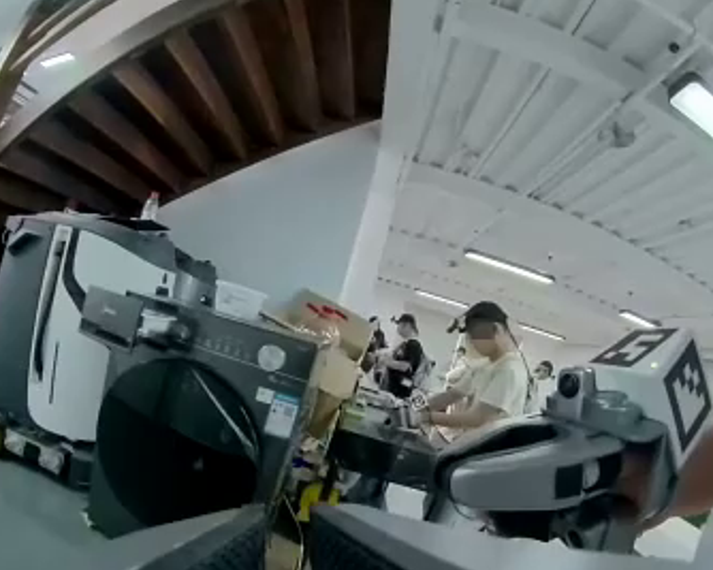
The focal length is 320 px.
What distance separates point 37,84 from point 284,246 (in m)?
1.870

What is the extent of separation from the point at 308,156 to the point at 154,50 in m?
1.313

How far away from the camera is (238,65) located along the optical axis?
1486 mm

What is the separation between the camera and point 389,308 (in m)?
5.533

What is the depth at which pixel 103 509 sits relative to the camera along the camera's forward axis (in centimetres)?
64.4

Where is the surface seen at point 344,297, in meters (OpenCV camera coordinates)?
(-0.082, 0.091, 2.350)

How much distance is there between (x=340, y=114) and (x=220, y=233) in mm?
1235

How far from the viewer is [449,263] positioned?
485.0cm

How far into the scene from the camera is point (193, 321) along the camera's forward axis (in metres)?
0.746

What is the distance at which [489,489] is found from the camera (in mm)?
159

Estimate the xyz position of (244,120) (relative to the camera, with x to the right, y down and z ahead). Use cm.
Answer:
(-70.1, -113.3, 200.3)

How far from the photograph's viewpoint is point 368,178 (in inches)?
94.96

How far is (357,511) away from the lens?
91 millimetres

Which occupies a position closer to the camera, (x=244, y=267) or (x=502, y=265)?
(x=244, y=267)

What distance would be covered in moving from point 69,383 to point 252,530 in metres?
1.227

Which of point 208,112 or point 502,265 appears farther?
point 502,265

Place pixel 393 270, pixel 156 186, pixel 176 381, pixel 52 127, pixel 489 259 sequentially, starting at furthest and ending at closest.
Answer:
pixel 393 270 → pixel 489 259 → pixel 156 186 → pixel 52 127 → pixel 176 381

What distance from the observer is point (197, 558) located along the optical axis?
5.8 cm

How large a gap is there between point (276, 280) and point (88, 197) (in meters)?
1.495

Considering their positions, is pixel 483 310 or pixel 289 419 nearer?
pixel 289 419

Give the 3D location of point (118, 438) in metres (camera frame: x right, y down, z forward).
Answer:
(-0.636, 0.411, 0.649)

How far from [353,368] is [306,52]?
168.6cm

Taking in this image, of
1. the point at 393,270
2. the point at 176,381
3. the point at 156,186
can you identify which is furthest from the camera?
the point at 393,270
